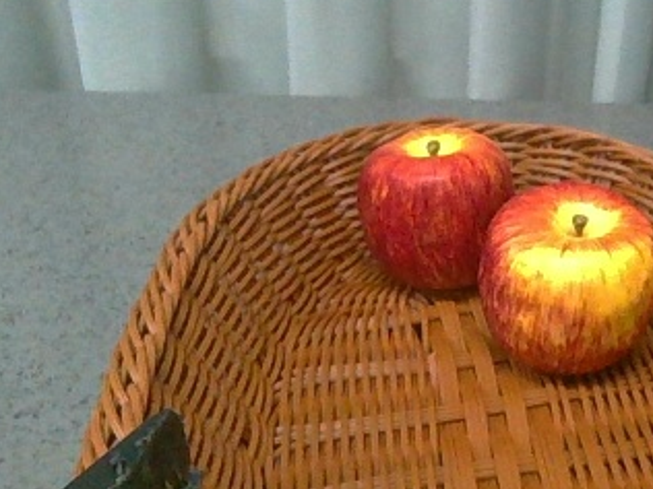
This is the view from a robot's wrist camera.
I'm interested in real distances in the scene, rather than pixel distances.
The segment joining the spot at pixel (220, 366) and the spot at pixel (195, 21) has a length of 44 centimeters.
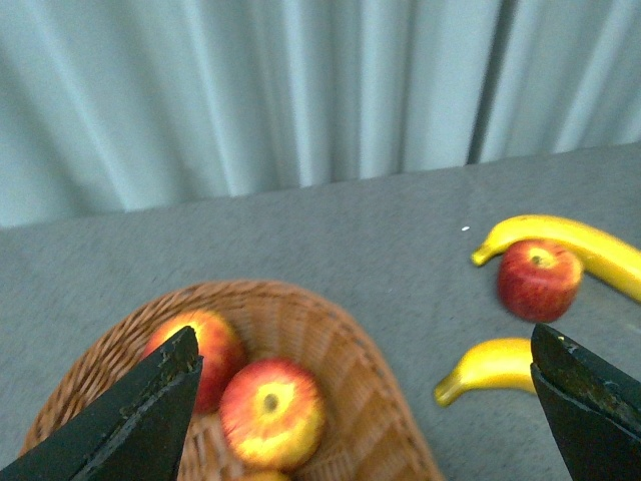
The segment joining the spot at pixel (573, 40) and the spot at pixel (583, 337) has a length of 39 centimeters.
